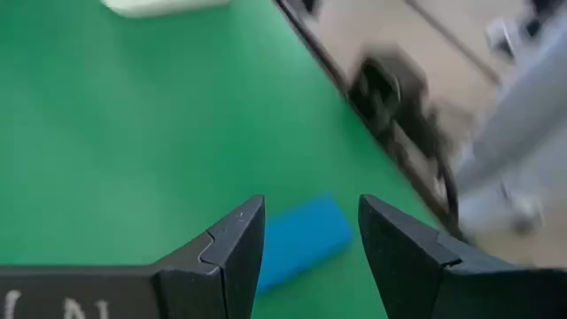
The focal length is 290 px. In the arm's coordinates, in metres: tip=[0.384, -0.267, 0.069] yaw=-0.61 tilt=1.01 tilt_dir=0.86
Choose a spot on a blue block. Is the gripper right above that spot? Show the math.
Blue block: pixel (305, 238)
Going straight down, the gripper lands at: (291, 255)
Gap right in the image: about 0.007 m
Gap up in the image: about 0.010 m
Image right, in the arm's axes = (cos(yaw), sin(yaw)) = (cos(-0.61), sin(-0.61)) = (0.820, -0.573)
Image up, in the arm's axes = (-sin(yaw), cos(yaw)) = (0.573, 0.820)
Move = gap right * image right + gap up * image up = 0.007 * (0.820, -0.573) + 0.010 * (0.573, 0.820) = (0.011, 0.004) m
Goal = tip + move = (0.384, -0.267) + (0.011, 0.004) = (0.395, -0.263) m
Length of the move = sqrt(0.011^2 + 0.004^2) = 0.012 m
Lined up (within 0.02 m)? 0.012 < 0.02, so yes
